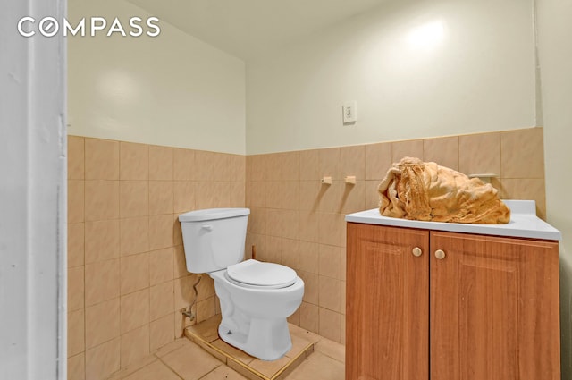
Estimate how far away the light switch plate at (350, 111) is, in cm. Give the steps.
Edges: (349, 102), (349, 124)
Real size ≈ 13.2 cm
Apparent size = 124 − 102 = 22 px
Focal length ≈ 240 px
Depth = focal length × real size ÷ apparent size = 240 × 13.2 ÷ 22 = 144.0 cm
